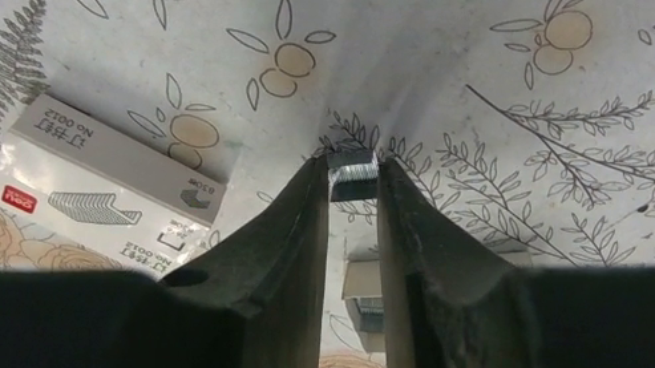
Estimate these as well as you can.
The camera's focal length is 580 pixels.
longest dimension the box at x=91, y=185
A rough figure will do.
Approx. 5cm.
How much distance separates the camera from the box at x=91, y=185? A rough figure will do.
Approx. 14cm.
